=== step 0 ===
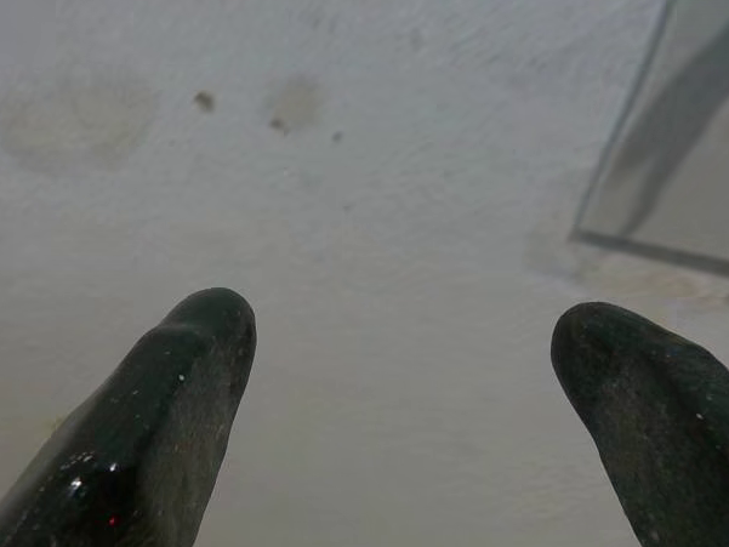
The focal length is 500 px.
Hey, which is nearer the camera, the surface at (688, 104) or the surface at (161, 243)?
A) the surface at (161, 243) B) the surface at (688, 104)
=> B) the surface at (688, 104)
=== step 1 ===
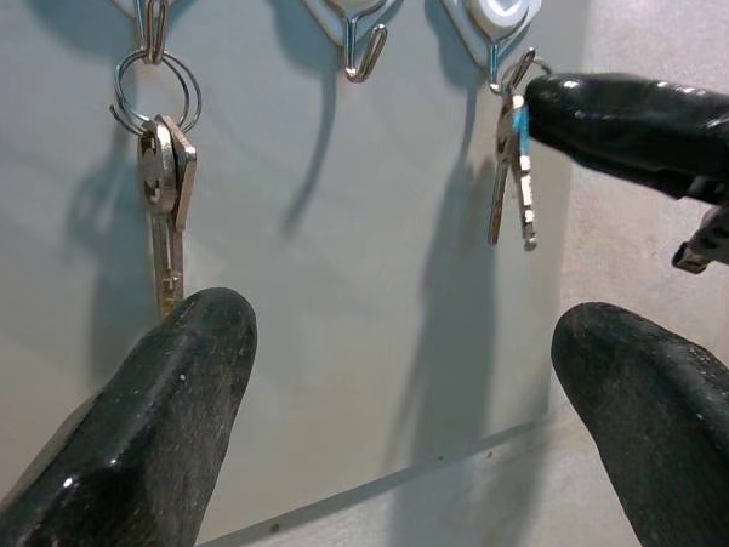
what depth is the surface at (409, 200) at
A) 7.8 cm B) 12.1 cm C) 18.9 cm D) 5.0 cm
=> C) 18.9 cm
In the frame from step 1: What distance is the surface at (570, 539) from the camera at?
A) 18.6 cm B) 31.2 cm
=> B) 31.2 cm
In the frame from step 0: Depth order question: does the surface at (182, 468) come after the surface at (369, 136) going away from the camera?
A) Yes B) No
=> B) No
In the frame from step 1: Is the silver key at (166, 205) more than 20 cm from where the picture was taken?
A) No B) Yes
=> A) No
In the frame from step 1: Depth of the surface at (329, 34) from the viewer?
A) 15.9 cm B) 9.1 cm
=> A) 15.9 cm
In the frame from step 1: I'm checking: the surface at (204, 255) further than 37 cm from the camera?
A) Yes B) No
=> B) No
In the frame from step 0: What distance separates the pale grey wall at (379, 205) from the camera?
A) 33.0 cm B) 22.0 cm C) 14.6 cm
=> B) 22.0 cm
